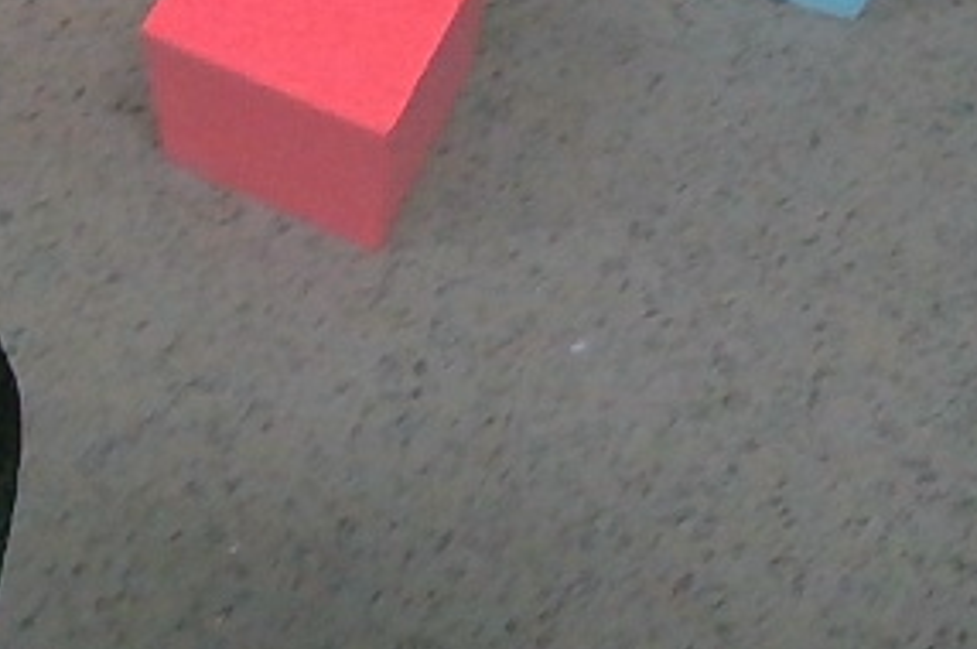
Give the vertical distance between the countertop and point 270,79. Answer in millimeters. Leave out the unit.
57
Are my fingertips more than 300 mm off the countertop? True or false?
False.
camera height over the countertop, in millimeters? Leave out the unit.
298
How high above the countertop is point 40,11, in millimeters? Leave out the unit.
0
